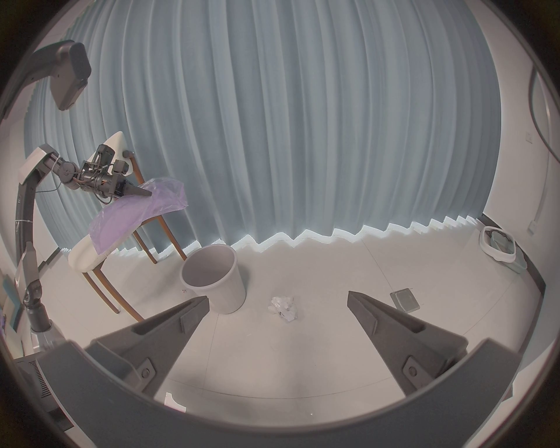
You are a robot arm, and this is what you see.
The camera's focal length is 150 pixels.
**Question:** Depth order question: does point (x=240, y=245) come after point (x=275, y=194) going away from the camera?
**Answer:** Yes.

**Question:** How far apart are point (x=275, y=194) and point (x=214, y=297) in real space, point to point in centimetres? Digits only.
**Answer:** 60.1

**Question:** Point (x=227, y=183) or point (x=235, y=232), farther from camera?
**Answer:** point (x=235, y=232)

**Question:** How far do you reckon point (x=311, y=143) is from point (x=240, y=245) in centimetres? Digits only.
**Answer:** 73.4

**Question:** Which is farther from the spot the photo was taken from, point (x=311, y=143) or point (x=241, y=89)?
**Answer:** point (x=311, y=143)

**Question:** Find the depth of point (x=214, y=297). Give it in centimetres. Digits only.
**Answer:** 47.8

